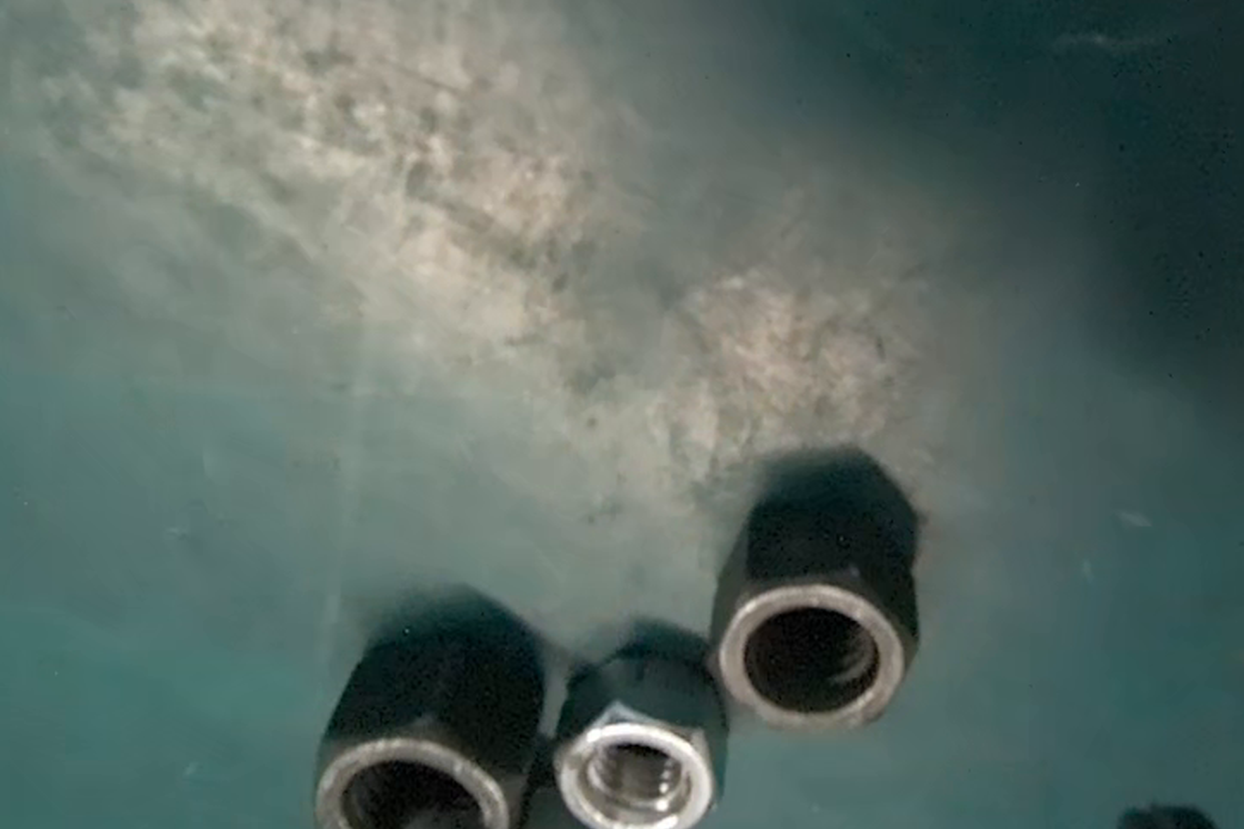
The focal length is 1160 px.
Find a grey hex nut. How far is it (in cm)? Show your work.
Pixel: (821, 575)
Edge pixels: (815, 458), (815, 730)
Size in pixels = 730 - 458 = 272 px
Actual size ≈ 2.8 cm
Distance from the camera = focal length × actual size / size in pixels = 1160 × 2.8 / 272 = 11.9 cm
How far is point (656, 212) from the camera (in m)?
0.116
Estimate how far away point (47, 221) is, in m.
0.117
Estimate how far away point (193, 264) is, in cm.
11.9
